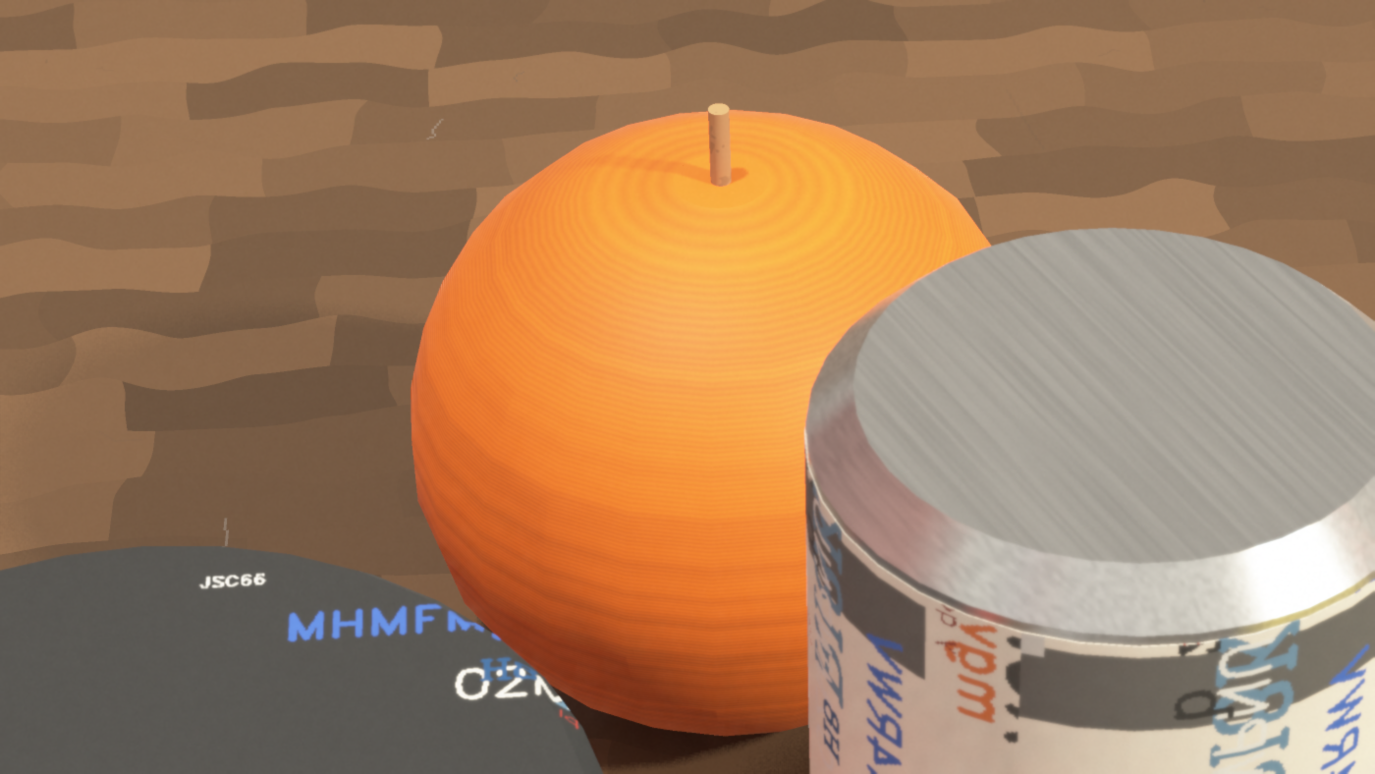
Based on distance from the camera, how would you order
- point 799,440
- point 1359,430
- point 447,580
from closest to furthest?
point 1359,430 < point 799,440 < point 447,580

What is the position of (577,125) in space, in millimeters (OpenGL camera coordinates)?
(-17, 42, -570)

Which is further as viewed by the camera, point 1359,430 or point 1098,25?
point 1098,25

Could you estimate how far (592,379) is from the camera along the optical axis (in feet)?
1.357

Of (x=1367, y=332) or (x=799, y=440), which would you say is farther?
(x=799, y=440)

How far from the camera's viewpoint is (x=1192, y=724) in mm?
283

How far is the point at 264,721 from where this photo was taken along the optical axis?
11.92 inches

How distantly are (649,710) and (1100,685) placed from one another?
0.517 feet

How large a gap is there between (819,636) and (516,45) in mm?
298

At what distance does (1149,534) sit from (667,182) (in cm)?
15.6

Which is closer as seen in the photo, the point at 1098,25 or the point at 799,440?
the point at 799,440

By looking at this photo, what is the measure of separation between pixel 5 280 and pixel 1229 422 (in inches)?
11.47

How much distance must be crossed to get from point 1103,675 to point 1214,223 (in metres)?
0.271

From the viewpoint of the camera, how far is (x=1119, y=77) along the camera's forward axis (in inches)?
22.65

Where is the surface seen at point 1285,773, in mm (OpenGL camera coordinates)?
(48, -31, -289)

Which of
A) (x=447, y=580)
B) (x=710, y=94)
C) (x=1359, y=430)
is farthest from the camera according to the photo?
(x=710, y=94)

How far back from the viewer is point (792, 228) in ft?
1.380

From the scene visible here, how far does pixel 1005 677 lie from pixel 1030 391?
26 mm

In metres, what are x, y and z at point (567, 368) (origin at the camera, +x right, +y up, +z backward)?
(-0.014, 0.002, -0.416)

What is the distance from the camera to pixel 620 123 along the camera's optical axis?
0.570 metres

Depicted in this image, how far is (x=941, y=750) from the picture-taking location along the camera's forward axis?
29.2 cm

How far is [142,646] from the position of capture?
12.23 inches

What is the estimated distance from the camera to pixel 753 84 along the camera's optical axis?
577 millimetres
